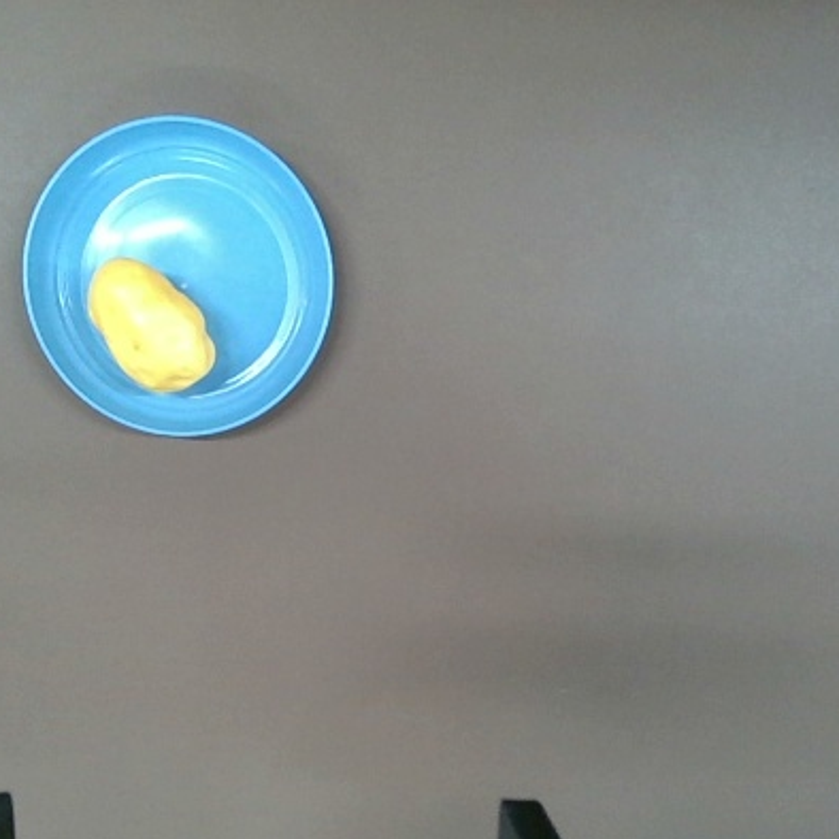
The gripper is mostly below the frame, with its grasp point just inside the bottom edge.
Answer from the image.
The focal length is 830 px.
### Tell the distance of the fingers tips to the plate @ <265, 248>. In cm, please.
About 44.5 centimeters

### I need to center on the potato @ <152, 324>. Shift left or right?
Left

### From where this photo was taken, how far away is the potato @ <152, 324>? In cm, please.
About 50.6 centimeters

